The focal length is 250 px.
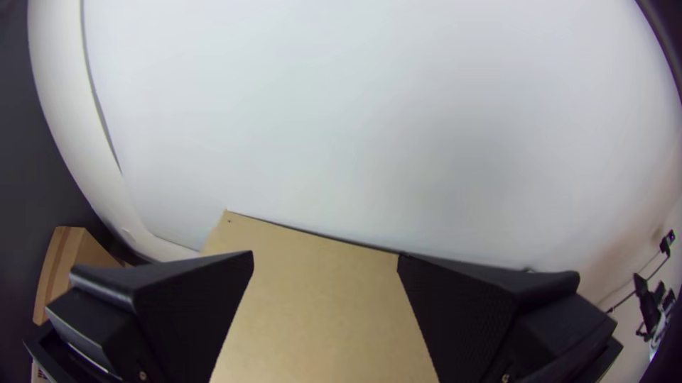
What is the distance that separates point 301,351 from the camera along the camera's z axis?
396 millimetres

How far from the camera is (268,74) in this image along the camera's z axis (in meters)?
0.343

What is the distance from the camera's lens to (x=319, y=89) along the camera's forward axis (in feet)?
1.152

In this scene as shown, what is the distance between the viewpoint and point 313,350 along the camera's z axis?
15.83 inches

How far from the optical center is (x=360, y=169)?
0.452 m

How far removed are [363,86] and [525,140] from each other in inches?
12.58

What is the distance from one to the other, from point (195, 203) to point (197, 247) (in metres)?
0.290

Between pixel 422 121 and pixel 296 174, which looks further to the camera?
pixel 296 174

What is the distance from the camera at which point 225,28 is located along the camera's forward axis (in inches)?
11.40

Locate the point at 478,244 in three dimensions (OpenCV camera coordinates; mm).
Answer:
(415, 136, 565)

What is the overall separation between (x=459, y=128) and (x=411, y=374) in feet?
1.600

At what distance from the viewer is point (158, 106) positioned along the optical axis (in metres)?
0.401

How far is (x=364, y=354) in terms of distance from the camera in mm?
408

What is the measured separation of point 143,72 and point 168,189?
0.340 metres

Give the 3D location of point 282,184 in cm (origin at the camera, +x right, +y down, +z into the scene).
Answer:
(-8.9, -2.2, 50.3)

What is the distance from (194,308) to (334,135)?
376 mm

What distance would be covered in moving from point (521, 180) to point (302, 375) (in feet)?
1.937

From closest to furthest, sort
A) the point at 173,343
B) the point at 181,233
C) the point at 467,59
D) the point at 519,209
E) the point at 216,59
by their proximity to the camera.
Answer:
the point at 173,343
the point at 467,59
the point at 216,59
the point at 519,209
the point at 181,233

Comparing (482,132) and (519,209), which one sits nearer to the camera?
(482,132)

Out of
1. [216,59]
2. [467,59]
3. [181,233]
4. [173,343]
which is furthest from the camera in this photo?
[181,233]

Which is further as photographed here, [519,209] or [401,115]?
[519,209]

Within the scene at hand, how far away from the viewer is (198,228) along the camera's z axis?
2.308ft

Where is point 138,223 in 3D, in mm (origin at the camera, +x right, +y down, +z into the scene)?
(-781, 123, 806)
